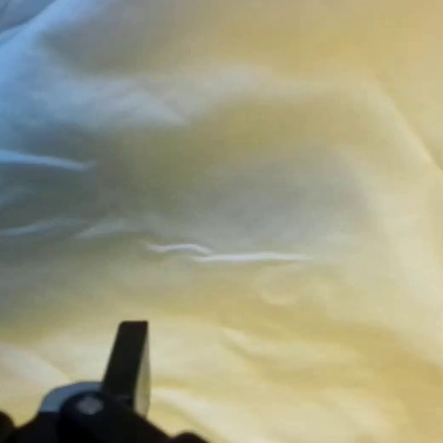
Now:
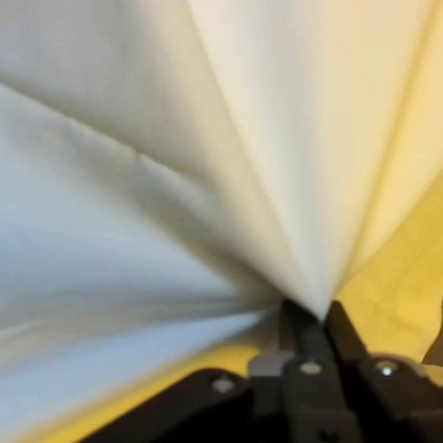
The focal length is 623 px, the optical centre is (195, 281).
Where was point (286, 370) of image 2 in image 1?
on the gripper
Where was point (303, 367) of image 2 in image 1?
on the gripper
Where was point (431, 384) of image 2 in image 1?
on the gripper
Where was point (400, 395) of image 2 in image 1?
on the gripper
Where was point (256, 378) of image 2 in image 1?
on the gripper
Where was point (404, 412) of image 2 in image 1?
on the gripper
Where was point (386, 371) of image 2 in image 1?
on the gripper
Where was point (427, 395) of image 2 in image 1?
on the gripper
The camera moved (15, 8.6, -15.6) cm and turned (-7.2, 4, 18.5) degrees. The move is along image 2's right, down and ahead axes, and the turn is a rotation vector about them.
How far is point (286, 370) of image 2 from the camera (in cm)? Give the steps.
Same point in image 1: it moves with the camera, so can't triangulate
Estimated depth ≈ 12.8 cm
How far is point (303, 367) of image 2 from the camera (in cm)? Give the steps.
Same point in image 1: it moves with the camera, so can't triangulate
Estimated depth ≈ 12.8 cm
